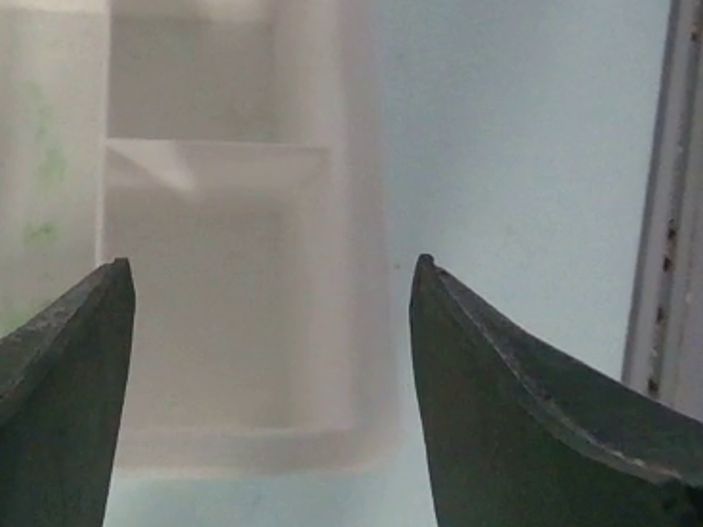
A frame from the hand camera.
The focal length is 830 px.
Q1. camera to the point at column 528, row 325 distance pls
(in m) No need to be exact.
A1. About 0.49 m.

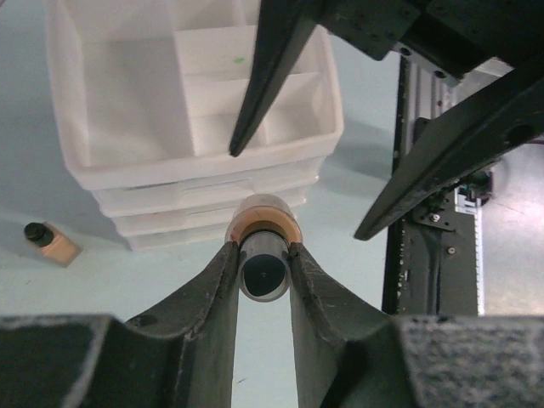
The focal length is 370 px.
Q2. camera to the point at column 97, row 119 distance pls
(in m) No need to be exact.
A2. About 0.33 m.

